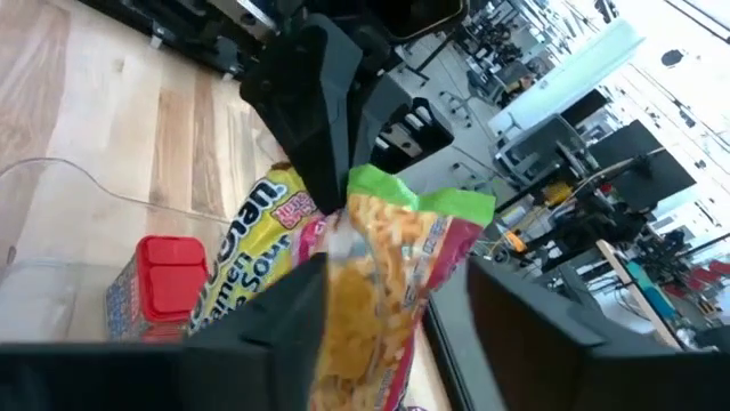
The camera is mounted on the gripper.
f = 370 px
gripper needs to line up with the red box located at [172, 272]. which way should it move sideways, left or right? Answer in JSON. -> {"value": "left"}
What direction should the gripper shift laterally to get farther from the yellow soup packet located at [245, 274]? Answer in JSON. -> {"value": "right"}
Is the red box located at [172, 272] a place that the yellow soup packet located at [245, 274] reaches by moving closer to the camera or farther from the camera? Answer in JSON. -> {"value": "farther"}
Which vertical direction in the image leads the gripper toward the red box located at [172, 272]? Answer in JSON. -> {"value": "down"}
